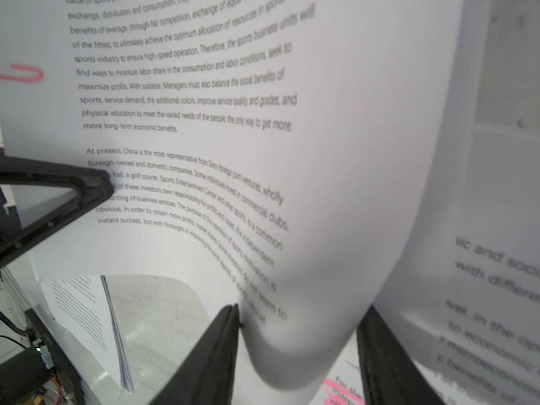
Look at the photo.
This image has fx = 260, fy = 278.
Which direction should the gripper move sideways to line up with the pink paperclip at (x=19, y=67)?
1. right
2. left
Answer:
2. left
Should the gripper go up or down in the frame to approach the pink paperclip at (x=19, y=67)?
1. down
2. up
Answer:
2. up
